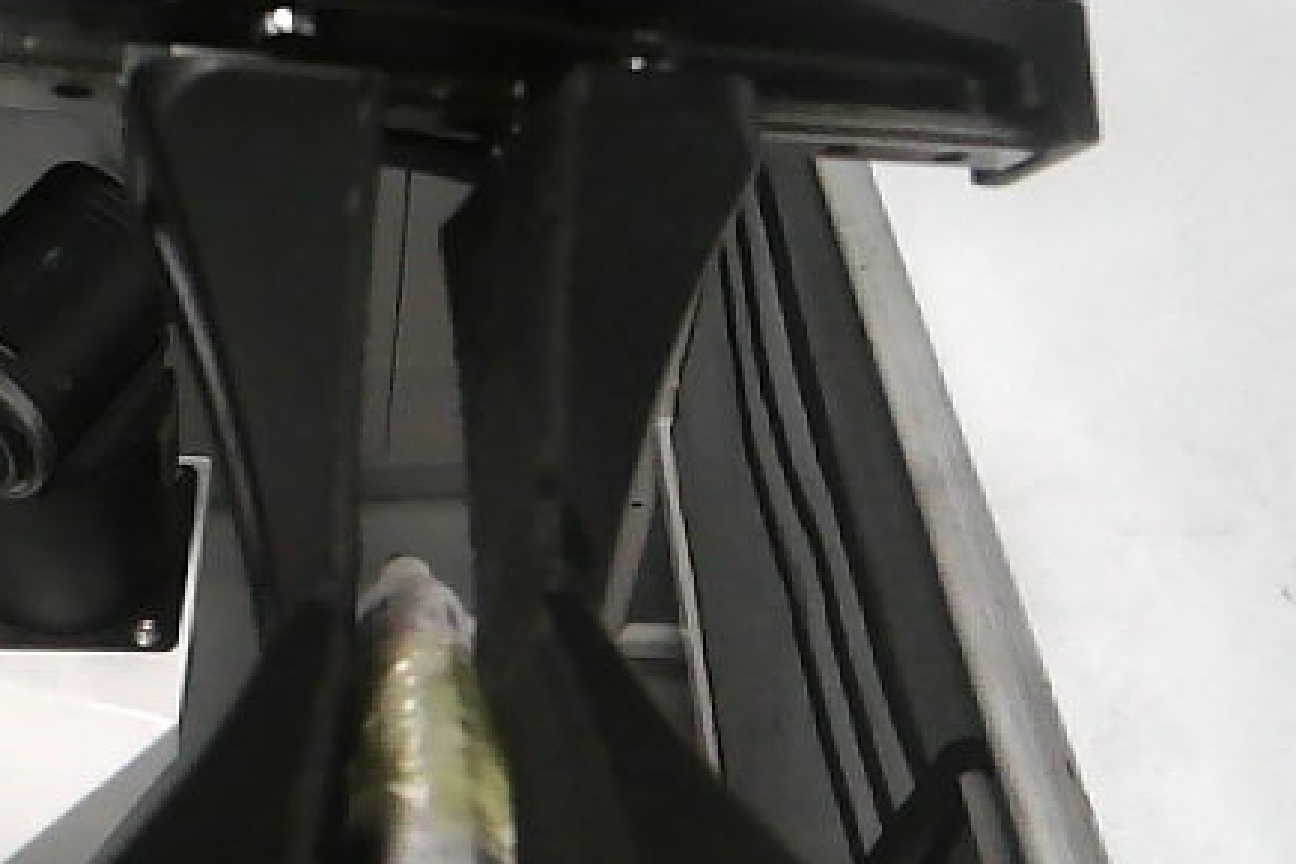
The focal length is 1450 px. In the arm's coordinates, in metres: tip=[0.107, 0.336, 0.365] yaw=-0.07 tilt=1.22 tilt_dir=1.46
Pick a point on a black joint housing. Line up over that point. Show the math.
Black joint housing: at (37, 415)
Where the gripper would land: (458, 707)
Error right in the picture ≈ -0.092 m
Error up in the picture ≈ 0.215 m
Picture right, in the arm's axes = (cos(yaw), sin(yaw)) = (cos(-0.07), sin(-0.07)) = (0.998, -0.070)
Picture up, in the arm's axes = (-sin(yaw), cos(yaw)) = (0.070, 0.998)
Move = error right · picture right + error up · picture up = -0.092 · (0.998, -0.070) + 0.215 · (0.070, 0.998) = (-0.077, 0.221) m
Target = tip + move = (0.107, 0.336) + (-0.077, 0.221) = (0.030, 0.557) m
Distance to move = √((-0.077)² + 0.221²) = 0.234 m
Lined up before moving (within 0.02 m)? 0.234 ≥ 0.02, so no
